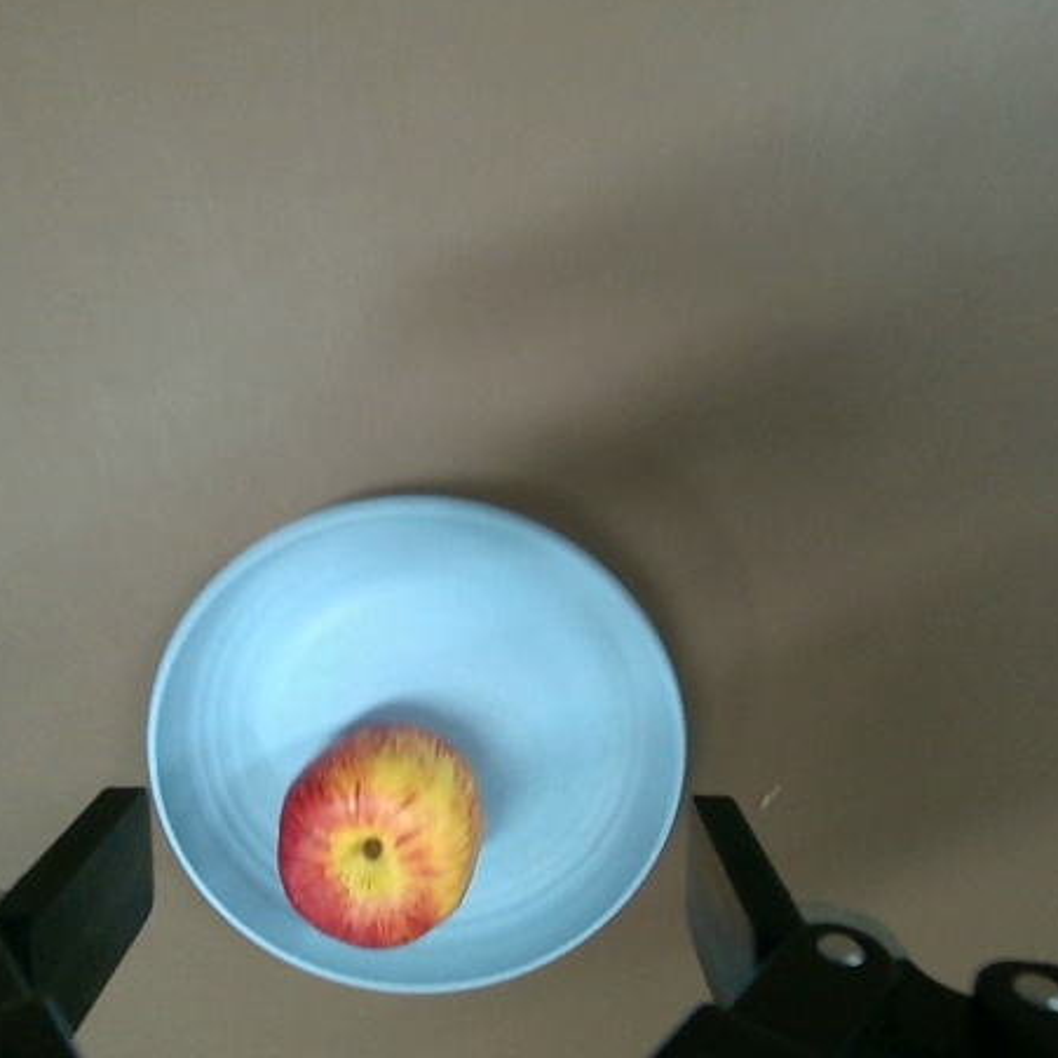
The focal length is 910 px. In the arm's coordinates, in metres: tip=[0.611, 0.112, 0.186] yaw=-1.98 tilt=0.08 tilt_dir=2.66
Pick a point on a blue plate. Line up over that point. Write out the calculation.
Blue plate: at (453, 618)
Going straight down, the gripper lands at: (454, 590)
Gap right in the image ≈ 0.000 m
Gap up in the image ≈ -0.011 m
Image right, in the arm's axes = (cos(yaw), sin(yaw)) = (cos(-1.98), sin(-1.98)) = (-0.398, -0.917)
Image up, in the arm's axes = (-sin(yaw), cos(yaw)) = (0.917, -0.398)
Move = gap right · image right + gap up · image up = 0.000 · (-0.398, -0.917) + (-0.011) · (0.917, -0.398) = (-0.010, 0.004) m
Goal = tip + move = (0.611, 0.112) + (-0.010, 0.004) = (0.601, 0.116) m
Distance to move = √((-0.010)² + 0.004²) = 0.011 m
Lined up before moving (within 0.02 m)? 0.011 < 0.02, so yes
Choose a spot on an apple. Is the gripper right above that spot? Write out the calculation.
Apple: at (381, 822)
Going straight down, the gripper lands at: (454, 590)
Gap right in the image ≈ -0.024 m
Gap up in the image ≈ -0.067 m
Image right, in the arm's axes = (cos(yaw), sin(yaw)) = (cos(-1.98), sin(-1.98)) = (-0.398, -0.917)
Image up, in the arm's axes = (-sin(yaw), cos(yaw)) = (0.917, -0.398)
Move = gap right · image right + gap up · image up = -0.024 · (-0.398, -0.917) + (-0.067) · (0.917, -0.398) = (-0.052, 0.049) m
Goal = tip + move = (0.611, 0.112) + (-0.052, 0.049) = (0.559, 0.161) m
Distance to move = √((-0.052)² + 0.049²) = 0.071 m
Lined up (within 0.02 m)? 0.071 ≥ 0.02, so no
